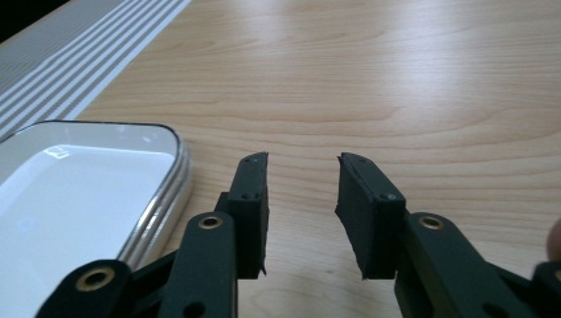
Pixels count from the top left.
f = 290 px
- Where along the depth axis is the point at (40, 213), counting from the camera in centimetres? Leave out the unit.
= 17.9
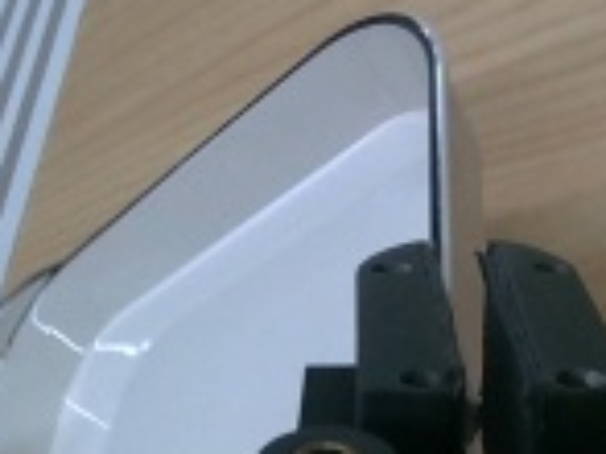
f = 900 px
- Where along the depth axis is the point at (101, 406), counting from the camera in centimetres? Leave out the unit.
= 23.5
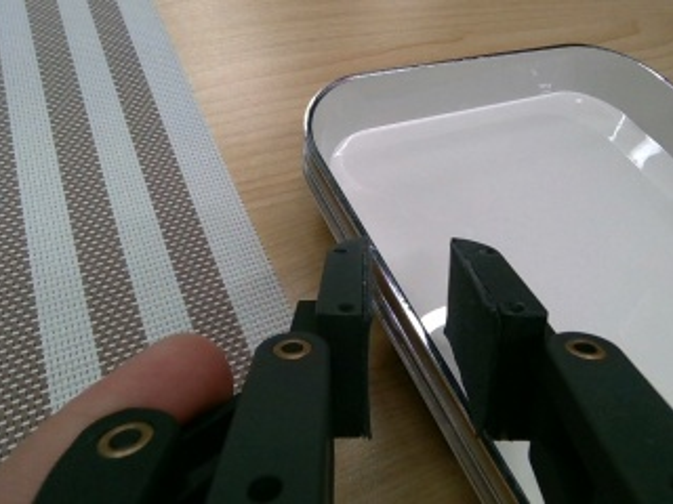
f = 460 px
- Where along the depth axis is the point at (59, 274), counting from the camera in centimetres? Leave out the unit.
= 12.8
